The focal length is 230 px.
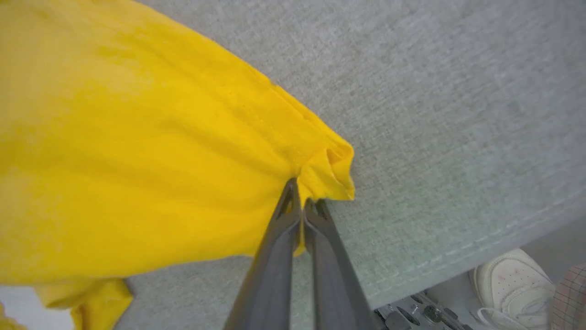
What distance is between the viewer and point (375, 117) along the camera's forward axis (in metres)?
0.10

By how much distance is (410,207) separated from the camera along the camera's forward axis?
0.324ft

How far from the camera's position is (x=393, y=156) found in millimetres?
99

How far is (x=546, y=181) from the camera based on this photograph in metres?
0.09
